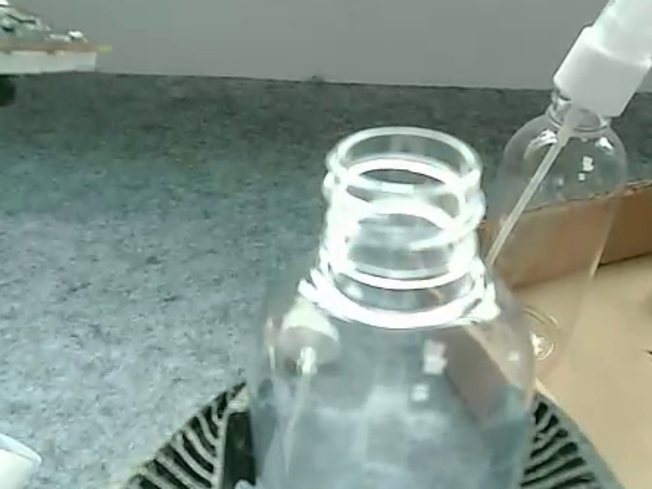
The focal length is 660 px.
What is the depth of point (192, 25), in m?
0.426
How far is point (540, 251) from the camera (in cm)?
23.5
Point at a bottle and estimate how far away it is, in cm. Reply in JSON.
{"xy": [560, 180], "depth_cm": 21.7}
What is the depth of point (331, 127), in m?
0.404
